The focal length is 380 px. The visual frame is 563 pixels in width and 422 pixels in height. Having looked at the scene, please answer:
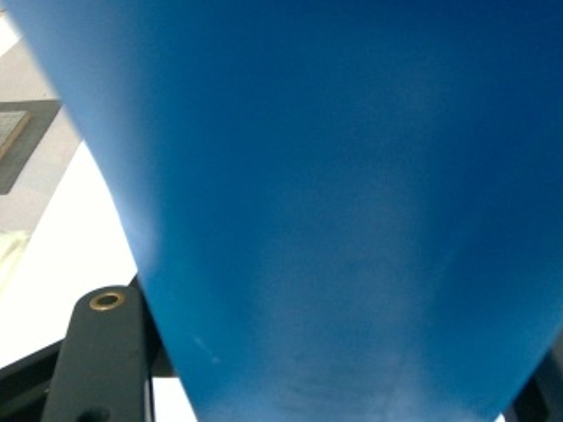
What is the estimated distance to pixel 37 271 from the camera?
19.0cm

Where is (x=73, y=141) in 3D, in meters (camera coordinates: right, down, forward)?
(-0.792, -0.264, 1.421)

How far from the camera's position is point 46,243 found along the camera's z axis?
202 millimetres

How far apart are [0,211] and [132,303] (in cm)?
136.9

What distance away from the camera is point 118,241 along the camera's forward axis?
202mm

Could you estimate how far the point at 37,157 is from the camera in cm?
135.5

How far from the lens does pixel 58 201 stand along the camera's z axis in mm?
225

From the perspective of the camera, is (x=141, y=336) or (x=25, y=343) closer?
(x=141, y=336)

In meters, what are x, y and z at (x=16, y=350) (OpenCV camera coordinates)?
(-0.114, 0.060, 0.160)

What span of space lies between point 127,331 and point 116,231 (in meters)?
0.152

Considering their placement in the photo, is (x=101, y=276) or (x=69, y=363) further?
(x=101, y=276)

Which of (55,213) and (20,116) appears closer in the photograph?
(55,213)

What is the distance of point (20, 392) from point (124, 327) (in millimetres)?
22

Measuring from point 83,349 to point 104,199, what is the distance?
7.06 inches

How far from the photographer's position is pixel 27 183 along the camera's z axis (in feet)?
4.101

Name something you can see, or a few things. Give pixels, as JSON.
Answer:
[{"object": "blue bottle", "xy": [354, 176]}]

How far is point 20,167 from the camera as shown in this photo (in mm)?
1312

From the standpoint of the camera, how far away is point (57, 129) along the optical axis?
1483 millimetres
